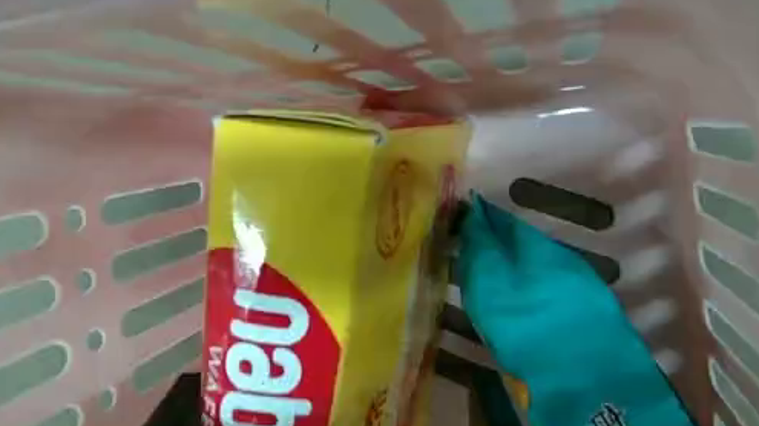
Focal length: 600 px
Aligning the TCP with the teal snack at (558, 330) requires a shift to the right.
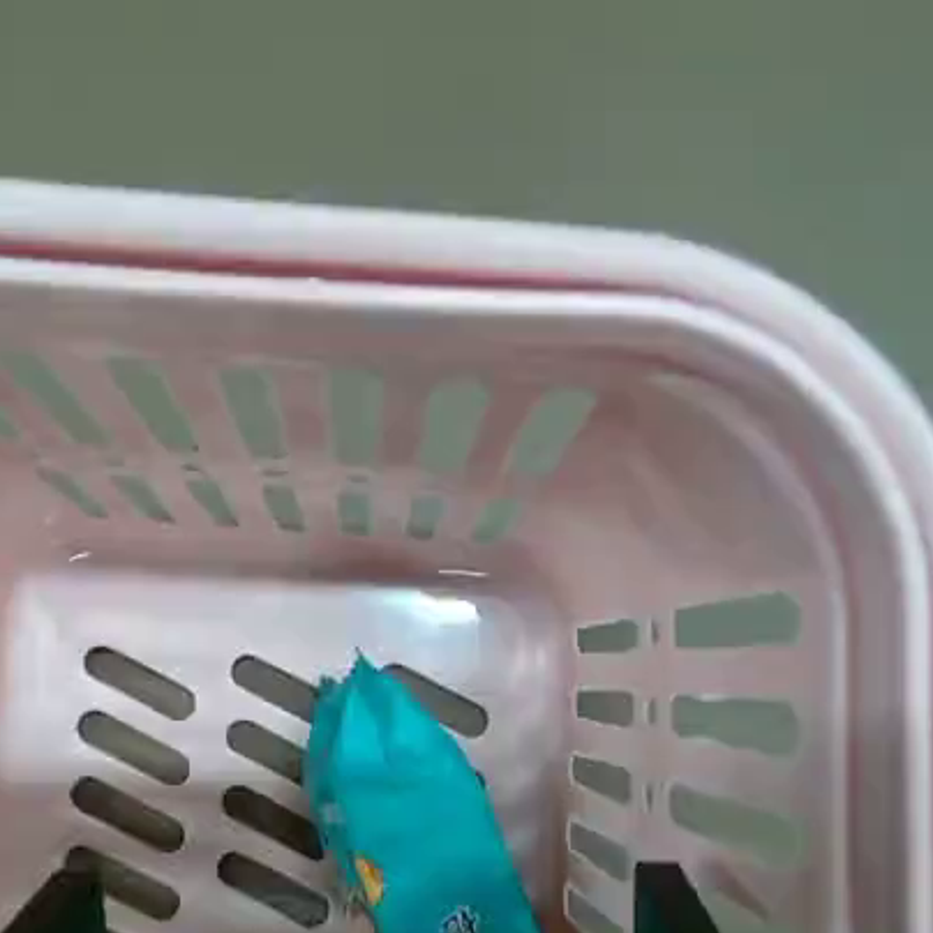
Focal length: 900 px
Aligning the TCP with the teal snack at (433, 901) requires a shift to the right.
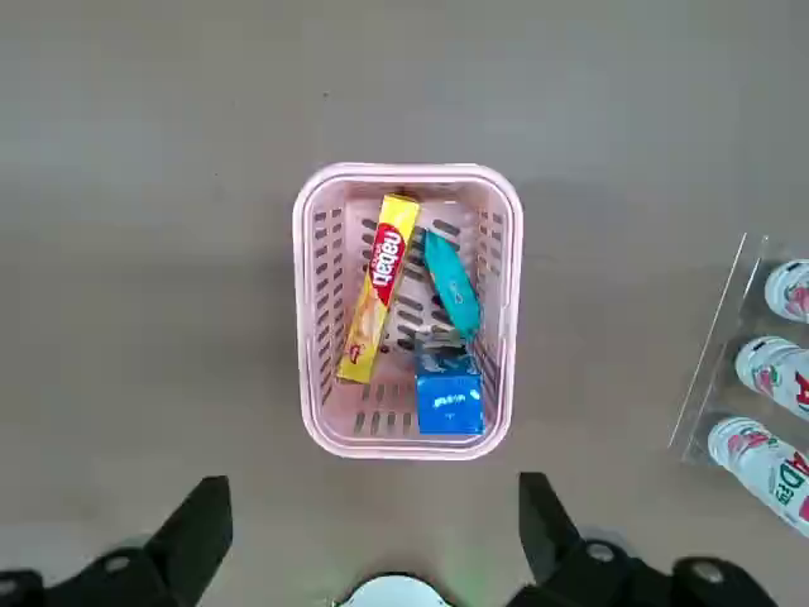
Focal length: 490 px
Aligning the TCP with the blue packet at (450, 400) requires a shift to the right.
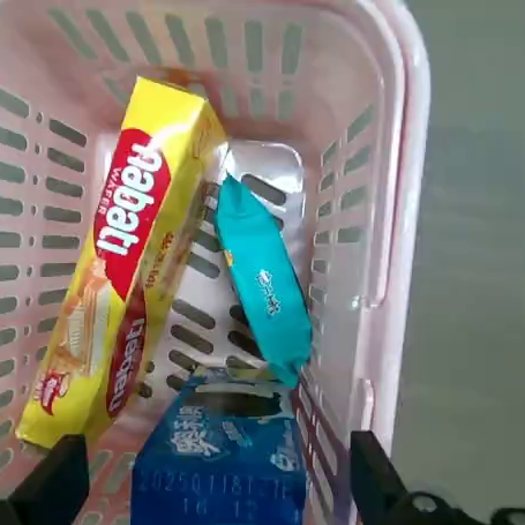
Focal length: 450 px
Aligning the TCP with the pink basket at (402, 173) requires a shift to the right.
